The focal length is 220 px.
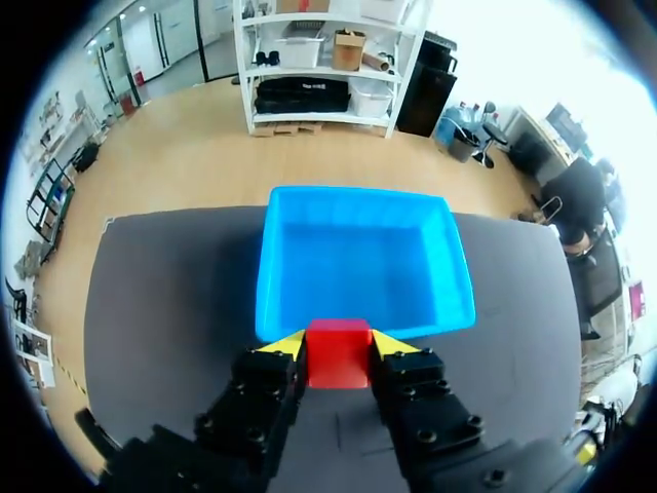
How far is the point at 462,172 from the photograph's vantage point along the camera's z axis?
154.2 cm

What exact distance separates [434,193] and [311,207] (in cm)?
135.7

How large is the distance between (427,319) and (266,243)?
0.220 meters

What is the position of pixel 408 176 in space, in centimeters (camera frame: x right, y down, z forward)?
(49.1, -53.0, 140.4)

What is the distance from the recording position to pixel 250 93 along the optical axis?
1.181m

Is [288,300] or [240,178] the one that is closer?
[288,300]

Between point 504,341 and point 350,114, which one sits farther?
point 350,114

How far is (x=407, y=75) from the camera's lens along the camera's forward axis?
103.8 cm

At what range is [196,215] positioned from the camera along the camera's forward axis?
0.296 meters

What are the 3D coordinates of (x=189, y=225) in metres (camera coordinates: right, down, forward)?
(-0.239, -0.042, 0.287)

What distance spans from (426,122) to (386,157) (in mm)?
583

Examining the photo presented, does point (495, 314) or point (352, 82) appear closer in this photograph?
point (495, 314)

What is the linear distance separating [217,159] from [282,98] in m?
0.661

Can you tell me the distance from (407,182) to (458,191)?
447 millimetres

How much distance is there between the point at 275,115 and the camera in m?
1.343

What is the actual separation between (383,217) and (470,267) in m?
0.170

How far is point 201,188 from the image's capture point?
1.181 meters

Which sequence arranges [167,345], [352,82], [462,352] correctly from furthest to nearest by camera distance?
[352,82], [462,352], [167,345]

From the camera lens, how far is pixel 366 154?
1.445 metres

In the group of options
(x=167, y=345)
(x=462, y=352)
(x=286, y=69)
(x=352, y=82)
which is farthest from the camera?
(x=352, y=82)

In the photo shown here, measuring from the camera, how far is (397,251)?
0.300 m

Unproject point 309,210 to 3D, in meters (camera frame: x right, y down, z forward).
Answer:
(-0.036, -0.052, 0.269)

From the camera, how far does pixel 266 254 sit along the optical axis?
202 mm
